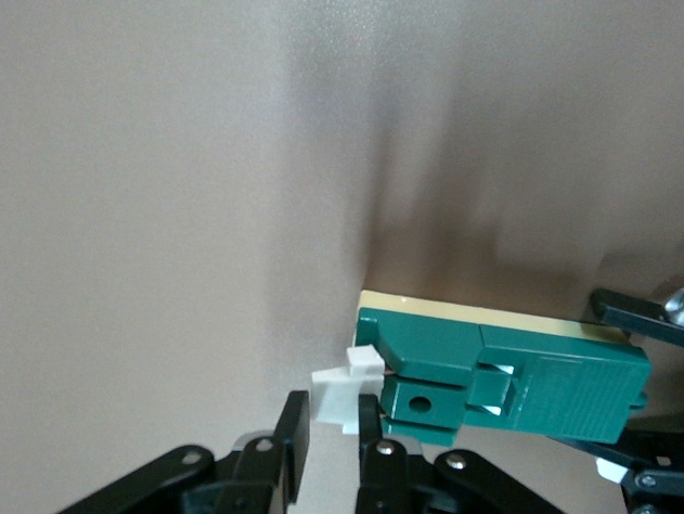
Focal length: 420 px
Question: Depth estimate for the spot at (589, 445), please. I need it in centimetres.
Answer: 18.2 centimetres.

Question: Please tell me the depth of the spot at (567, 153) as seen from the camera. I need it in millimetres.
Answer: 162 millimetres.

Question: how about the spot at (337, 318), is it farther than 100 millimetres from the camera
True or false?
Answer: True.

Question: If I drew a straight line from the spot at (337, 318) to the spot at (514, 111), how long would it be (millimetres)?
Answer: 116 millimetres.

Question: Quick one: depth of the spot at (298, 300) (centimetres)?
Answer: 19.9 centimetres.

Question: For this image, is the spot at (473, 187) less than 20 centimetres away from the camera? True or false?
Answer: True.

